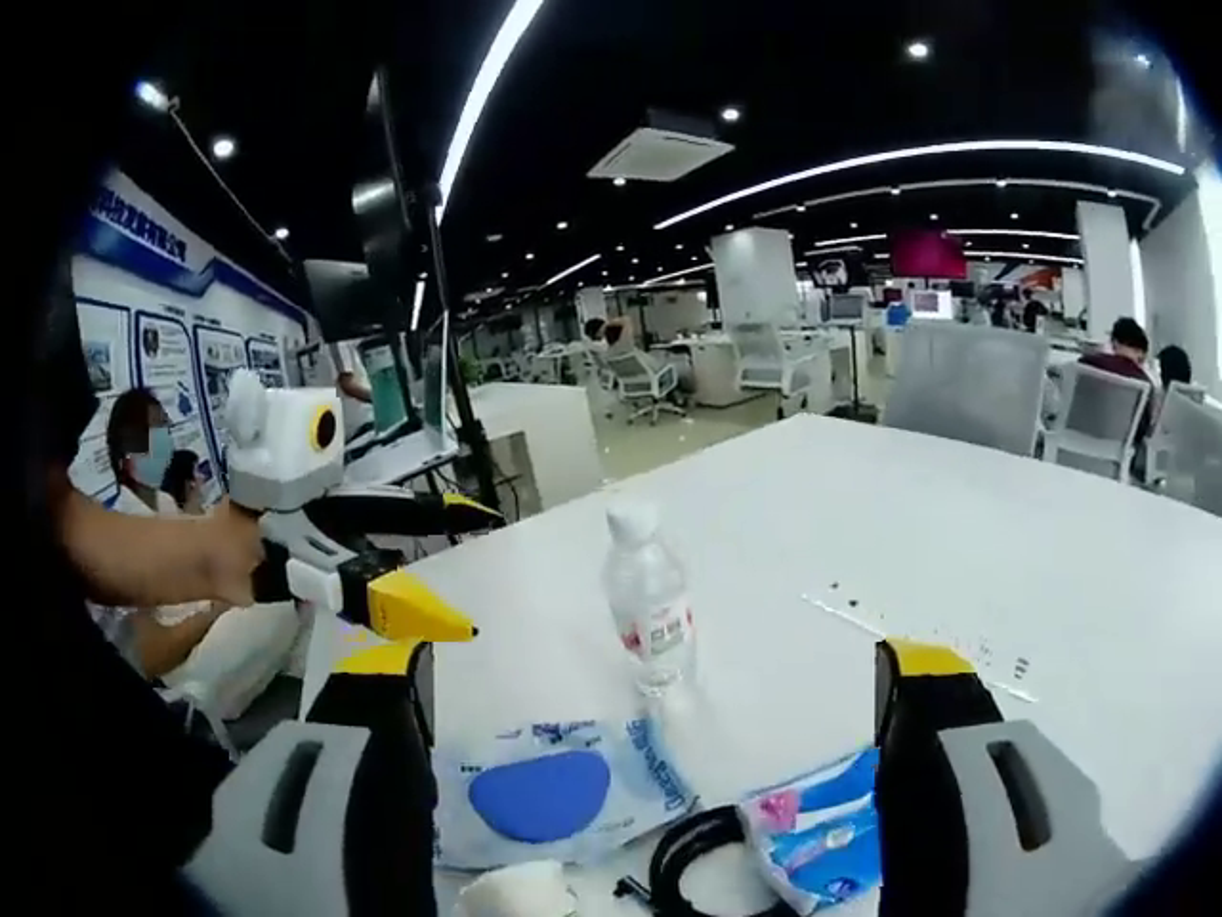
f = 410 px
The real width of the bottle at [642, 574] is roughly 5cm.
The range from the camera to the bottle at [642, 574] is 27cm.
